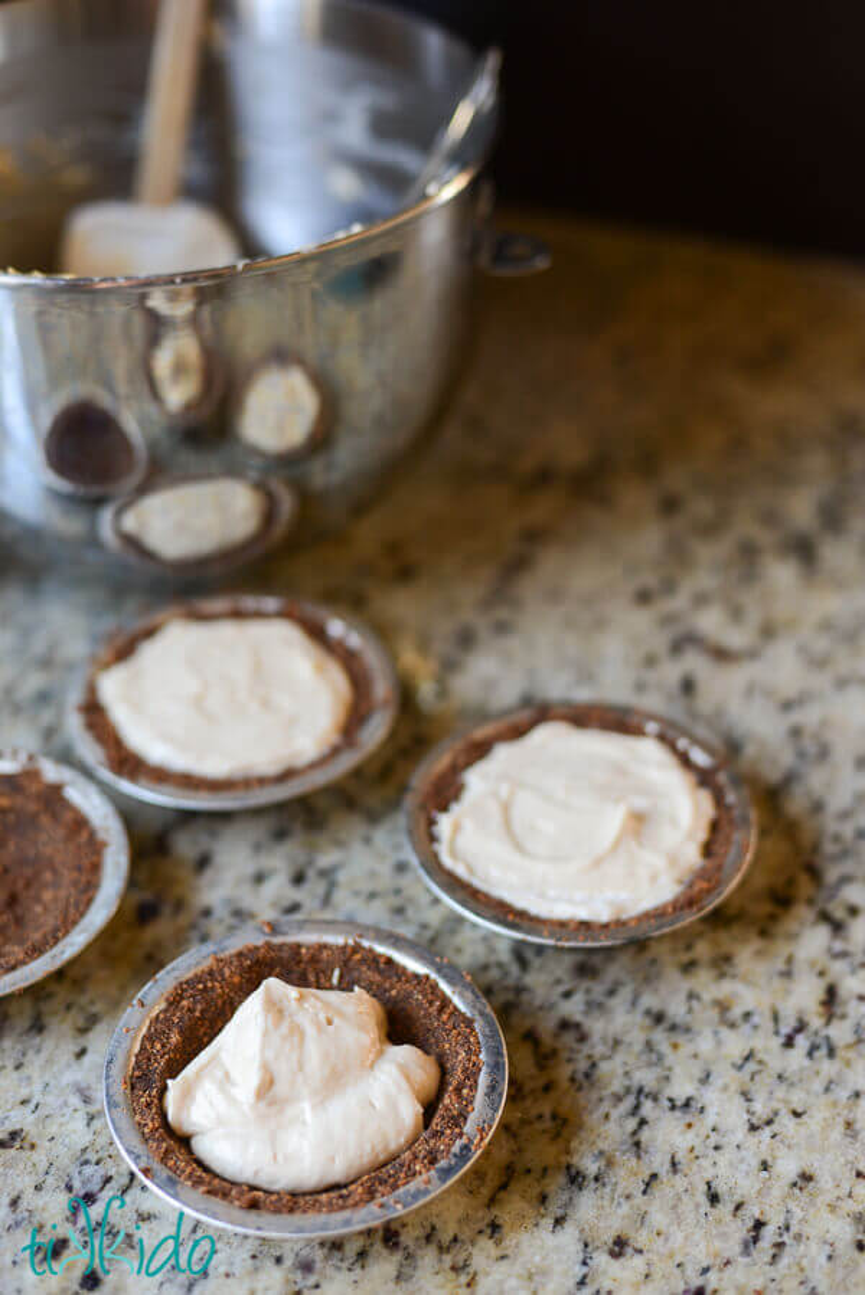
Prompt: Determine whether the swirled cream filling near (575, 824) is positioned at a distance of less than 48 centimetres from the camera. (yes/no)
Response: no

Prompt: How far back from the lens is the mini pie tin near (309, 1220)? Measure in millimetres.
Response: I'd estimate 559 millimetres.

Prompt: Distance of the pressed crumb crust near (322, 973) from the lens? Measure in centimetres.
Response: Roughly 63.4 centimetres.

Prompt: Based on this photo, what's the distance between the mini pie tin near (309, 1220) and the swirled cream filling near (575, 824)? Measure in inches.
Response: roughly 7.0 inches

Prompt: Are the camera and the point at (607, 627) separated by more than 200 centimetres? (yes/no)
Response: no

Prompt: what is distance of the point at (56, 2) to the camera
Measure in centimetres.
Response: Around 85.1 centimetres.

